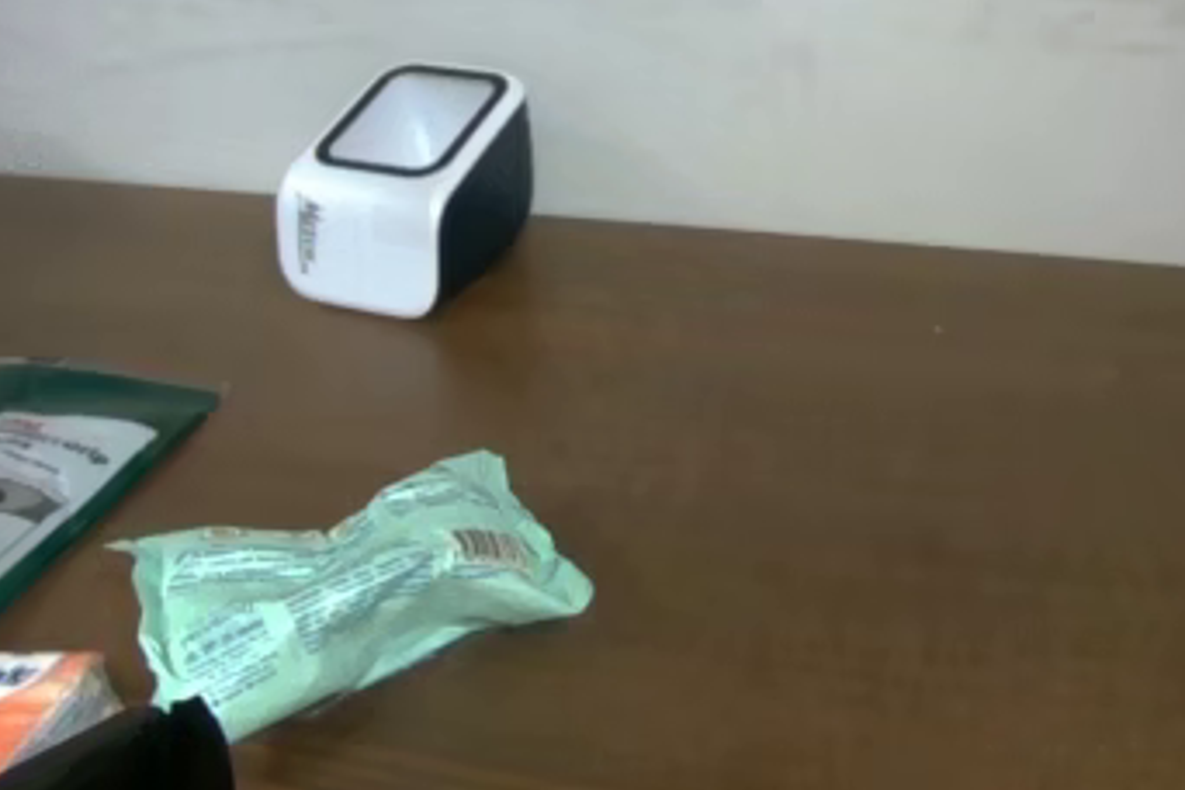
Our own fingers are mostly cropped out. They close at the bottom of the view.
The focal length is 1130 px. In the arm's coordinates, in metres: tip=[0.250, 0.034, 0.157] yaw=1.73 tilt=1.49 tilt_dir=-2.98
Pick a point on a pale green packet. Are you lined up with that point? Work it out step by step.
Pale green packet: at (289, 615)
Spot straight below the gripper: below the image
Error right in the image ~ -0.125 m
Error up in the image ~ 0.163 m
Image right, in the arm's axes = (cos(yaw), sin(yaw)) = (cos(1.73), sin(1.73)) = (-0.159, 0.987)
Image up, in the arm's axes = (-sin(yaw), cos(yaw)) = (-0.987, -0.159)
Move = error right * image right + error up * image up = -0.125 * (-0.159, 0.987) + 0.163 * (-0.987, -0.159) = (-0.141, -0.149) m
New position = tip + move = (0.250, 0.034) + (-0.141, -0.149) = (0.109, -0.115) m
Length of the move = sqrt((-0.141)**2 + (-0.149)**2) = 0.205 m
Lined up (within 0.02 m)? 0.205 >= 0.02, so no
